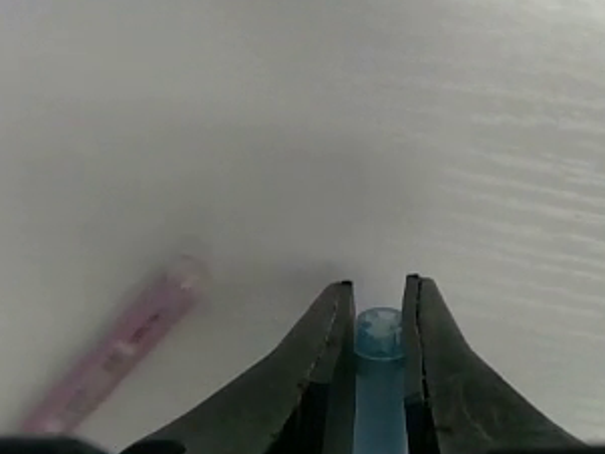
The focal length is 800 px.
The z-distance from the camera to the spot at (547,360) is 18 centimetres.
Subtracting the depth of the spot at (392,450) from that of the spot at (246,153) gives 3 centimetres.
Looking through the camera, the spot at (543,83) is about 17 centimetres away.
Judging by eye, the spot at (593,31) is 17 centimetres from the camera.
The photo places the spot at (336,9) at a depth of 17 centimetres.
